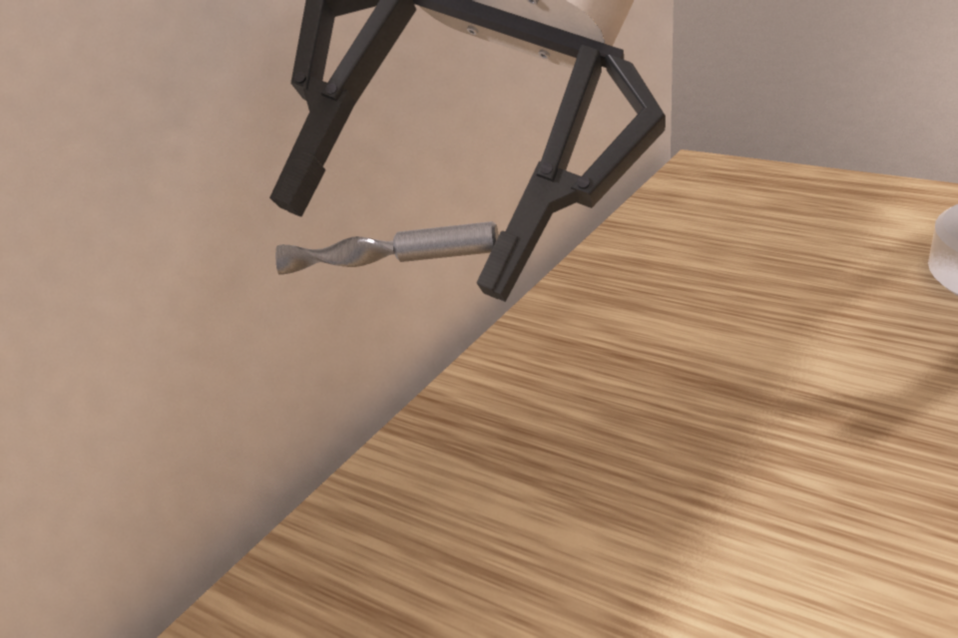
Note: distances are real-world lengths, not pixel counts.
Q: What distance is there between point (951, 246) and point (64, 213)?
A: 50.7 centimeters
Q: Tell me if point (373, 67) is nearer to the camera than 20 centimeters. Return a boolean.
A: false
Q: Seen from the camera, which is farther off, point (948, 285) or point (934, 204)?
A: point (934, 204)
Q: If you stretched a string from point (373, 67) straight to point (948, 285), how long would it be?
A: 40.7 centimeters
